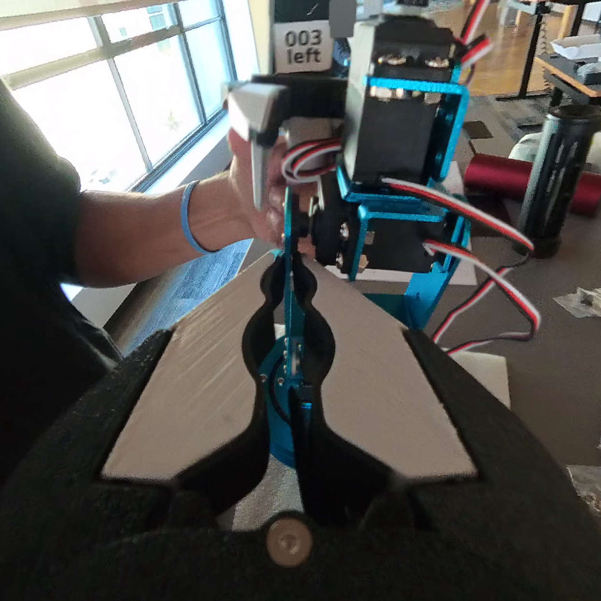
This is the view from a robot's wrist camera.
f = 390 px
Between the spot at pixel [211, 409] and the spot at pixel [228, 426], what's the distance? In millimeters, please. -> 5 mm.
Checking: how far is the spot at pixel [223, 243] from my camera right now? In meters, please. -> 0.348 m.
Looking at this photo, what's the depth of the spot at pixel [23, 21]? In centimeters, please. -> 168.8 cm.
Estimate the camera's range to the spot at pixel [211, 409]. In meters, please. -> 0.075 m.
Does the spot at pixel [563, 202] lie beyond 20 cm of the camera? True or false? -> True.
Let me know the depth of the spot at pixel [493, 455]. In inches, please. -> 2.7 in.
